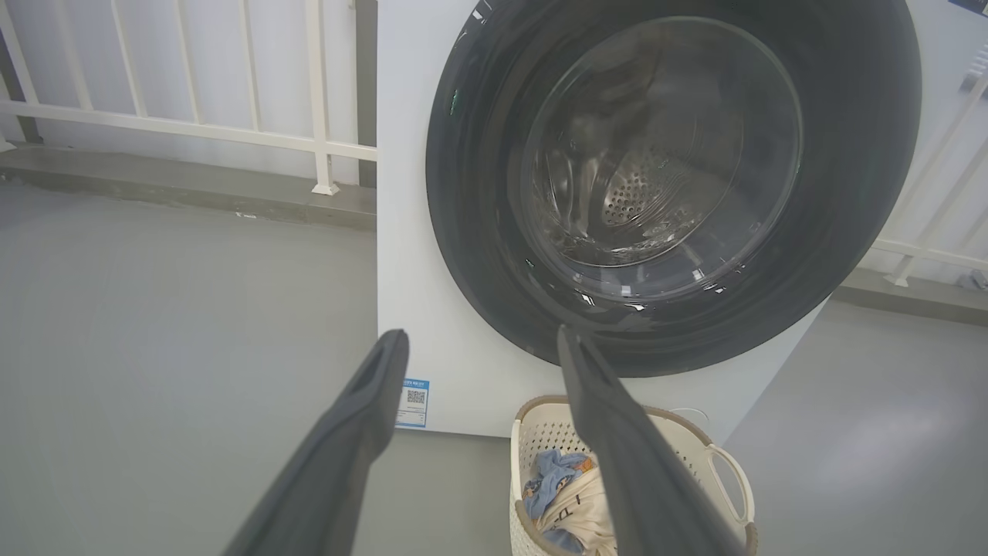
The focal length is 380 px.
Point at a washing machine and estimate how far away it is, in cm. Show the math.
Location: (646, 151)
Opposite edges: (377, 221), (884, 221)
Apparent span = 884 - 377 = 507 px
Actual span ≈ 55.4 cm
Distance = focal length · actual span / apparent span = 380 · 55.4 / 507 = 41.5 cm
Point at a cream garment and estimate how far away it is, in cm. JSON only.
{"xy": [577, 514], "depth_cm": 49.9}
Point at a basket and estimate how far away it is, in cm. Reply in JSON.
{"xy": [543, 431], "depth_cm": 59.8}
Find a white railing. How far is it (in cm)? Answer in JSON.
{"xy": [317, 144], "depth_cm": 125.3}
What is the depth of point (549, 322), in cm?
47.6
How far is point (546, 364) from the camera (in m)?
0.553
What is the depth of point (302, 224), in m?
1.281
